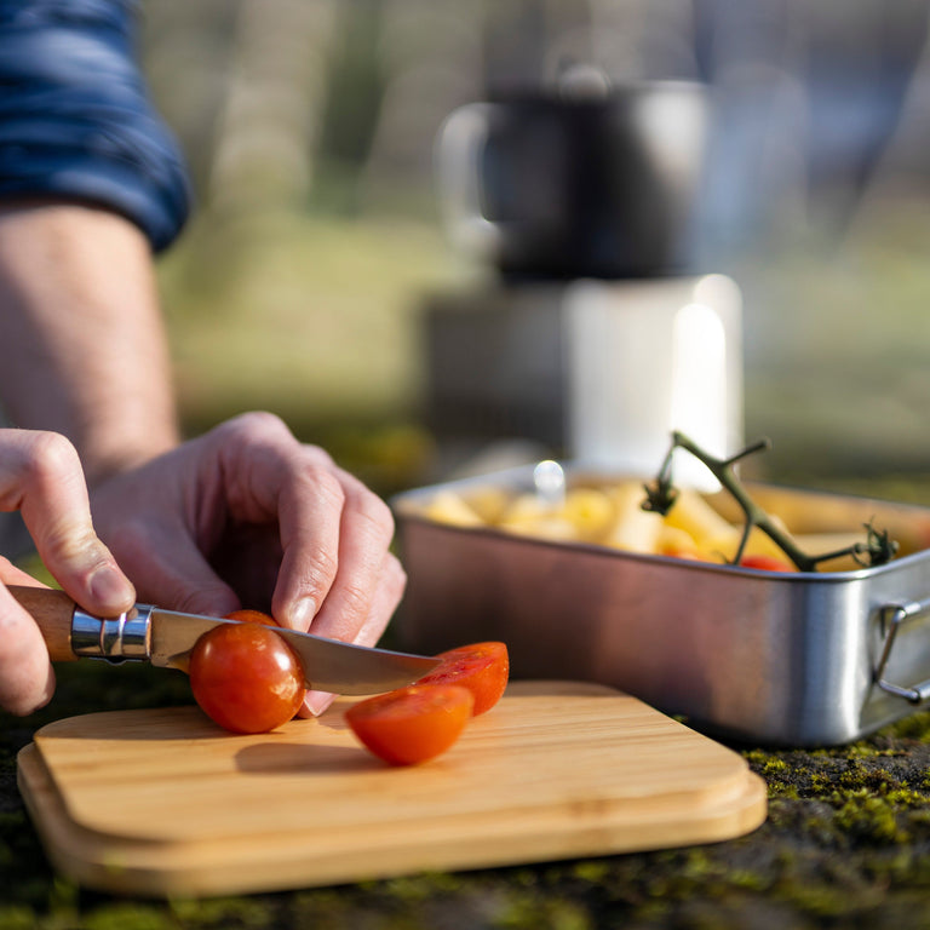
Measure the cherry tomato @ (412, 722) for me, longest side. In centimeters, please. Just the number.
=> 2.9
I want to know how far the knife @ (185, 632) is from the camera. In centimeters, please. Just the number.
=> 45.1
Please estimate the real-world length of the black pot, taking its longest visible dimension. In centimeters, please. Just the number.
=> 13.1
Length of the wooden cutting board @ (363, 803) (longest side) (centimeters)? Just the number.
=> 17.3
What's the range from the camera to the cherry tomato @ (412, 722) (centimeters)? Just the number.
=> 41.7
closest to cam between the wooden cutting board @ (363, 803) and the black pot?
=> wooden cutting board
